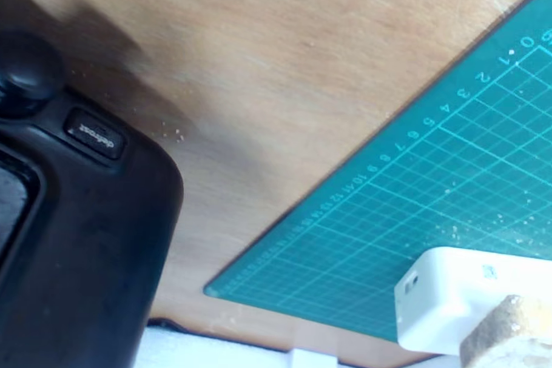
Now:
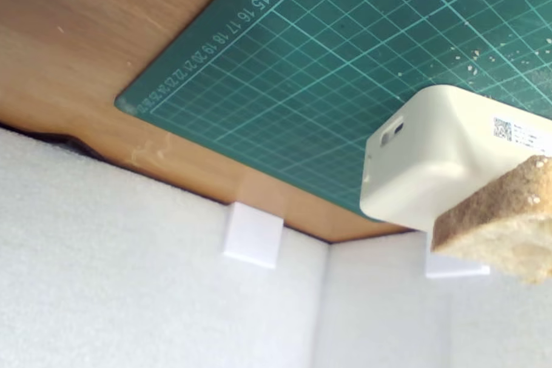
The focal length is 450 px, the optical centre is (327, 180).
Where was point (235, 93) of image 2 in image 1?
[292, 272]
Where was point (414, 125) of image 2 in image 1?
[425, 278]
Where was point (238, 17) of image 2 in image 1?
[293, 230]
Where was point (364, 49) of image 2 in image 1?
[379, 235]
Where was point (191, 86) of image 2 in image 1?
[260, 272]
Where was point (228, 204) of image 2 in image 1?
[288, 351]
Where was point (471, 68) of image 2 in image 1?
[454, 235]
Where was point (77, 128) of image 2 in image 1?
[170, 312]
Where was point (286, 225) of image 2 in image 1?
[339, 362]
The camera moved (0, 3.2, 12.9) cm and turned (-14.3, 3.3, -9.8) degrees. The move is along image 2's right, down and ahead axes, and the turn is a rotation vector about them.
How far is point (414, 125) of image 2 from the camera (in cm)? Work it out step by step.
In image 1: (425, 278)
Lens distortion: small
Corrected for the turn = (425, 278) rotated by (14.3, -3.3, 9.8) degrees = (388, 177)
Shift in y = 177 − 125 = 52 px
Pixels from centre = 177 − 180 = -3 px
Depth = (focal length × move down − pixels from centre × move ahead) / shift = (450 × 3.2 − (-3) × 12.9) / 52 = (1440 − (-38.7)) / 52 = 1478.7 / 52 = 28.4 cm
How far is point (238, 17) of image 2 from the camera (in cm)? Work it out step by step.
In image 1: (293, 230)
Lens distortion: small
Corrected for the turn = (293, 230) rotated by (14.3, -3.3, 9.8) degrees = (268, 109)
Shift in y = 109 − 17 = 92 px
Pixels from centre = 109 − 180 = -71 px
Depth = (focal length × move down − pixels from centre × move ahead) / shift = (450 × 3.2 − (-71) × 12.9) / 92 = (1440 − (-915.9)) / 92 = 2355.9 / 92 = 25.6 cm
